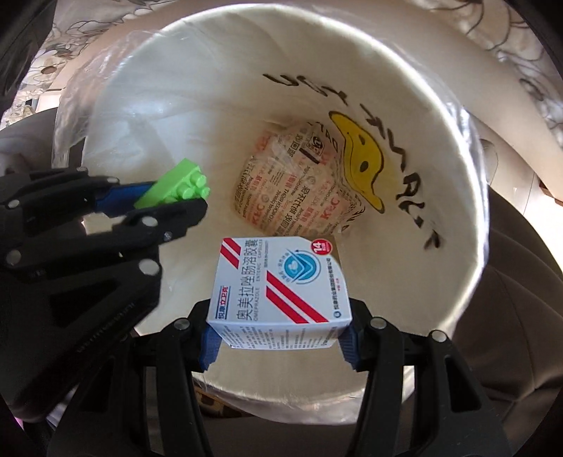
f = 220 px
**Question:** What is the depth value of the bin liner at (405, 116)? A rough figure will do.
**Answer:** 7 centimeters

**Question:** So how far away from us is the medicine box at (282, 292) in this picture? A rough figure will do.
**Answer:** 8 centimeters

**Question:** From where this photo was taken, how far away is the crumpled wrapper at (292, 190)? A rough figure will do.
**Answer:** 35 centimeters

**Question:** The spot at (364, 129) — depth? A rough figure will do.
**Answer:** 14 centimeters

**Question:** What's the camera depth reading for the spot at (346, 409)? A rough figure will do.
**Answer:** 9 centimeters

